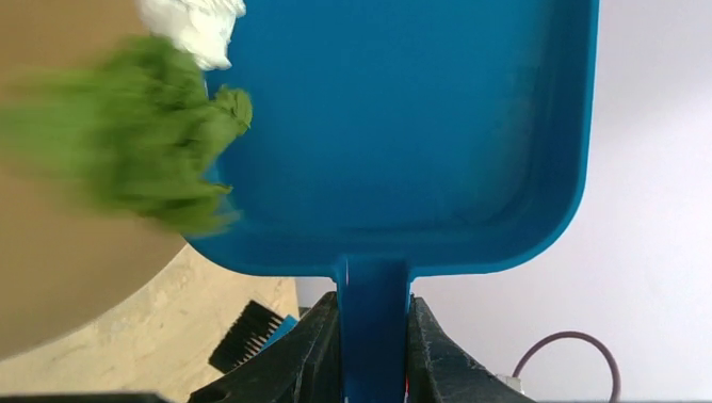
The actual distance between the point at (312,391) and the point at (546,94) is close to 0.11 m.
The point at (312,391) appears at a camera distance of 0.07 m.
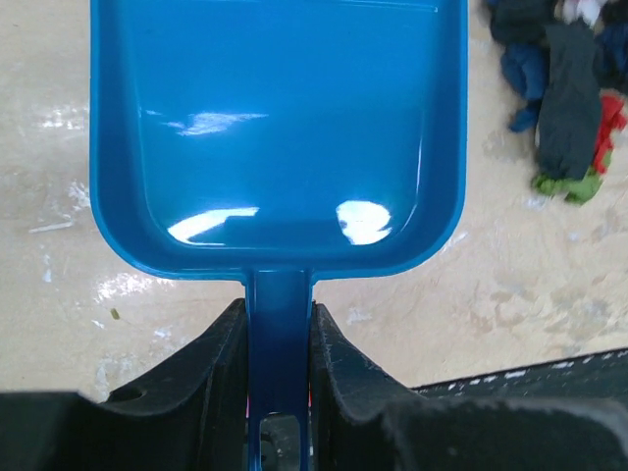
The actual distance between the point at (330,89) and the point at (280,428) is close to 0.11 m.
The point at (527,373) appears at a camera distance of 0.35 m.
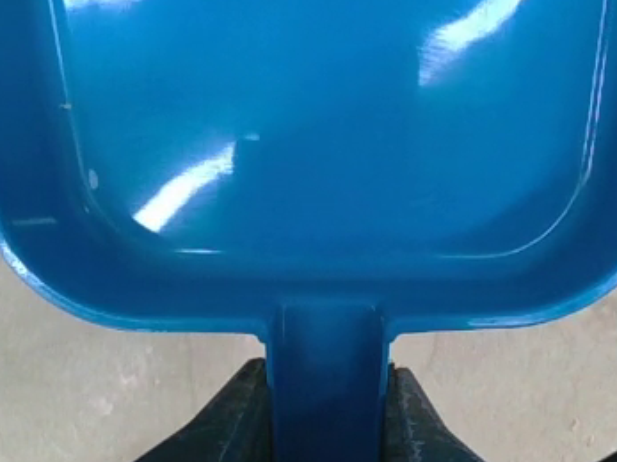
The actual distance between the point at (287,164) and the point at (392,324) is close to 0.04 m.
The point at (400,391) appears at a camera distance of 0.12 m.
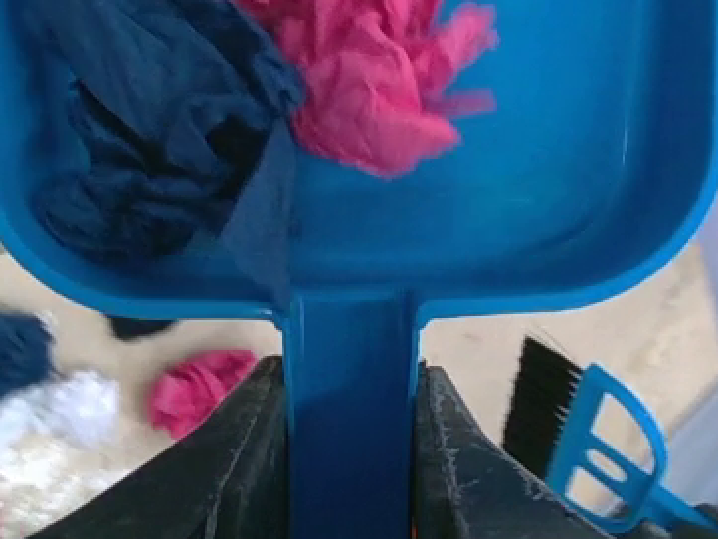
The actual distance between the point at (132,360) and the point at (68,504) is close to 0.08 m.
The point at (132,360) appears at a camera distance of 0.45 m.
